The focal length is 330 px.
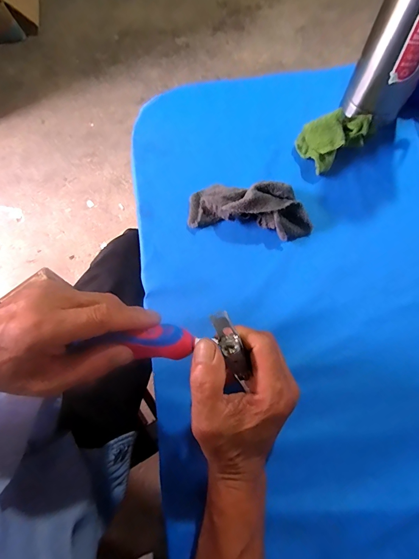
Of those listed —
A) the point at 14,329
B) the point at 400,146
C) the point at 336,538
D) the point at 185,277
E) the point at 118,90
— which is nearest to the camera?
the point at 14,329

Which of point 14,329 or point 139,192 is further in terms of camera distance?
point 139,192

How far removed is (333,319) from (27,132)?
139.2cm

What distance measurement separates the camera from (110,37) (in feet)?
4.52

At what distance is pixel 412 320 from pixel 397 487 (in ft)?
0.55

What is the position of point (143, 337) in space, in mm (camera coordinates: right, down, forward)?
(-50, 45, 254)

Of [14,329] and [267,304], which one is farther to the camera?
[267,304]

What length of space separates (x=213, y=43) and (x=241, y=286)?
1415 millimetres

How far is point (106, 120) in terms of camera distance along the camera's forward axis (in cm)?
125.9

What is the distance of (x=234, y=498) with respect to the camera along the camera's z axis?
0.861ft

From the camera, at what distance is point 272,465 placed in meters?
0.32

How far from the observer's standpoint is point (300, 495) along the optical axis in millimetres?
306

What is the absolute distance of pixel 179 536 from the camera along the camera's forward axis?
29.7 cm

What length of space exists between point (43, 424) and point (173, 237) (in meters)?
0.25

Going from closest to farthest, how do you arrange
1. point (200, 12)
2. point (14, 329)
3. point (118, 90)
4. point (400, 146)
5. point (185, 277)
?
1. point (14, 329)
2. point (185, 277)
3. point (400, 146)
4. point (118, 90)
5. point (200, 12)

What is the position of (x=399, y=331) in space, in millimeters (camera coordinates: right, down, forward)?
(209, 58, 365)

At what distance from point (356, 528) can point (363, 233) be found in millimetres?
303

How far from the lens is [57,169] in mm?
1229

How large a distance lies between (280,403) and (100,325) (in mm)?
145

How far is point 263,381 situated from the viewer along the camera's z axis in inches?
10.08

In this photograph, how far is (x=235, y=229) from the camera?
406 mm

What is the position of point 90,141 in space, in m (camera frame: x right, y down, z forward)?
(-0.448, -0.518, 1.248)

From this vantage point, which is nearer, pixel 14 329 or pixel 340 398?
pixel 14 329
